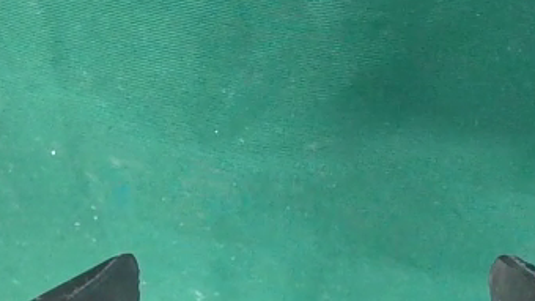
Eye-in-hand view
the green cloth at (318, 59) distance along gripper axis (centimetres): 4
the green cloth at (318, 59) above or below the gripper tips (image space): above
